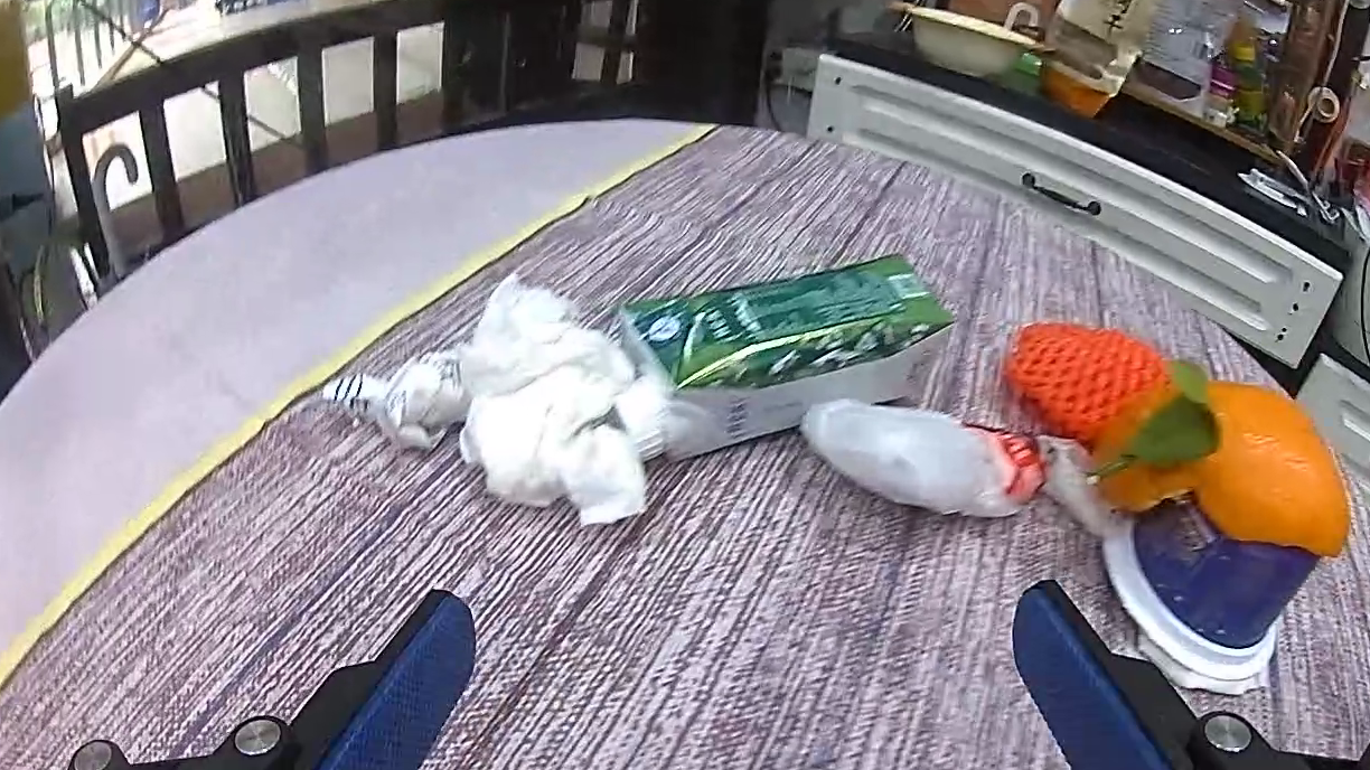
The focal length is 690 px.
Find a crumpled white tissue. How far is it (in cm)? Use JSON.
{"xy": [552, 409], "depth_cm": 21.5}
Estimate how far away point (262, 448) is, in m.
0.228
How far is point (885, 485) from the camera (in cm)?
22.0
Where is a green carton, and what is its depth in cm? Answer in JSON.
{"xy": [787, 341], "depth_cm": 24.0}
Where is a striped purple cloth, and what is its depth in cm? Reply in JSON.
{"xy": [720, 767], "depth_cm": 16.7}
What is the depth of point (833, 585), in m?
0.220
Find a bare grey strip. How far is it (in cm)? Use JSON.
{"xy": [238, 308], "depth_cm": 29.8}
